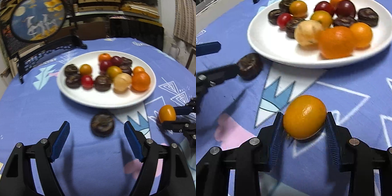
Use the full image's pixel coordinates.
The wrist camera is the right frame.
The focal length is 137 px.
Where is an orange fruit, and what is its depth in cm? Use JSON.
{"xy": [304, 116], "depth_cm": 10.3}
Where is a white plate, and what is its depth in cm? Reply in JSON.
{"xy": [304, 61], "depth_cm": 14.0}
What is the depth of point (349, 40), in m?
0.14
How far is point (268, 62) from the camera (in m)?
0.20
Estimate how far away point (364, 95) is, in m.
0.14
